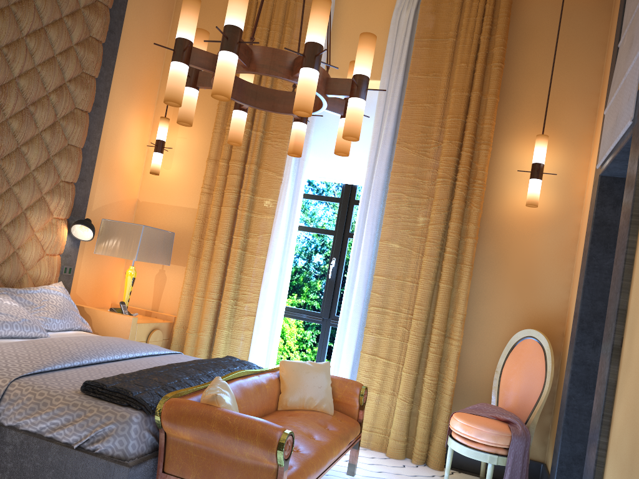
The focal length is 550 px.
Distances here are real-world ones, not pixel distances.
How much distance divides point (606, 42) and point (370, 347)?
296cm

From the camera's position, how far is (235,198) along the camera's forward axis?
4.81 m

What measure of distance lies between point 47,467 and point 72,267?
8.11 ft

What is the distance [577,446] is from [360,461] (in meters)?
1.45

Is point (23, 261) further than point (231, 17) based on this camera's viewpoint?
Yes

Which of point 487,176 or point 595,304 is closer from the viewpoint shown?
point 595,304

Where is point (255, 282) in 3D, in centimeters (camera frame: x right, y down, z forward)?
(-55, 27, 472)

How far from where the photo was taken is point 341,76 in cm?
484

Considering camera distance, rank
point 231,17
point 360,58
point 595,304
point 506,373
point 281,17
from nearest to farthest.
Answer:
point 231,17
point 360,58
point 595,304
point 506,373
point 281,17

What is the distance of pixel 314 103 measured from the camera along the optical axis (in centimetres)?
307

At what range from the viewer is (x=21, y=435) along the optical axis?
246 cm

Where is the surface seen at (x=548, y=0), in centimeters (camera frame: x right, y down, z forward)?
(181, -198, 438)

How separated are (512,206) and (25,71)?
3692 mm

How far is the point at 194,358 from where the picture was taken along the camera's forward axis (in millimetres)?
3852

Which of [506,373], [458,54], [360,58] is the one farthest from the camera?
[458,54]

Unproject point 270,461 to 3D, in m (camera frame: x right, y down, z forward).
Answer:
(-0.20, 0.85, 2.25)

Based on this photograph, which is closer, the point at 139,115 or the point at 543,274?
the point at 543,274

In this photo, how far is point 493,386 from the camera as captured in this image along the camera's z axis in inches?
161

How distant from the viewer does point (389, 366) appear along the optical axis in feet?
14.2

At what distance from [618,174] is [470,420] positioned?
5.87 feet

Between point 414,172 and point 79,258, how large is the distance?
2900mm

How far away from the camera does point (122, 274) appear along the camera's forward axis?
530 centimetres

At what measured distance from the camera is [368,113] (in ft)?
16.3
